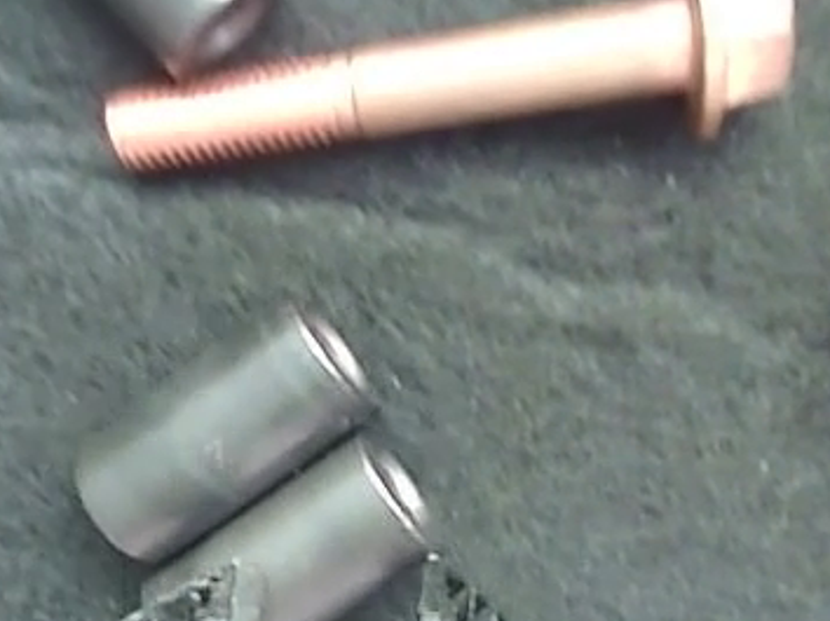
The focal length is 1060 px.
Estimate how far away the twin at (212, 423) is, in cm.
14.6
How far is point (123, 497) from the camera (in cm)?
14.3
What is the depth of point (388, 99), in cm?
13.3
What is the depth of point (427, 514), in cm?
14.7
